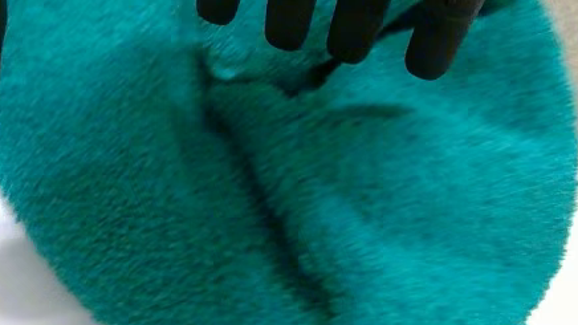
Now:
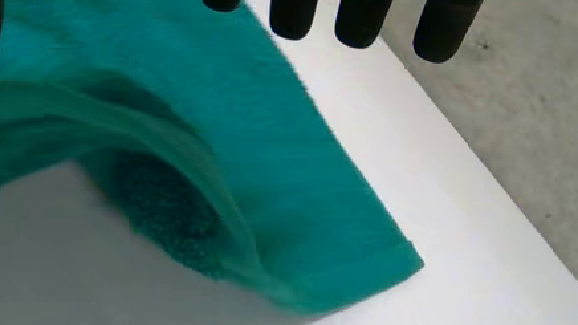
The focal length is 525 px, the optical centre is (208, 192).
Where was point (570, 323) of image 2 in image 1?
out of view
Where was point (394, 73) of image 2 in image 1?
out of view
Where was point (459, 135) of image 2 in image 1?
out of view
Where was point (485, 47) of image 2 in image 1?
out of view
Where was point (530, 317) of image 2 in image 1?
out of view
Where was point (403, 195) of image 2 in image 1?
out of view
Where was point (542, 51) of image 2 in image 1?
out of view
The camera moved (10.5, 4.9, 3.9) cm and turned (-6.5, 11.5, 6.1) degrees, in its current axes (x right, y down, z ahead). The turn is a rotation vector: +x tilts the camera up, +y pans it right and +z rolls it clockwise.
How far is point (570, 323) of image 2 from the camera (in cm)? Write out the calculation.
Match in image 1: out of view, so can't triangulate
Estimated depth ≈ 45.3 cm
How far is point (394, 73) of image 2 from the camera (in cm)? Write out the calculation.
Match in image 1: out of view, so can't triangulate
Estimated depth ≈ 57.3 cm
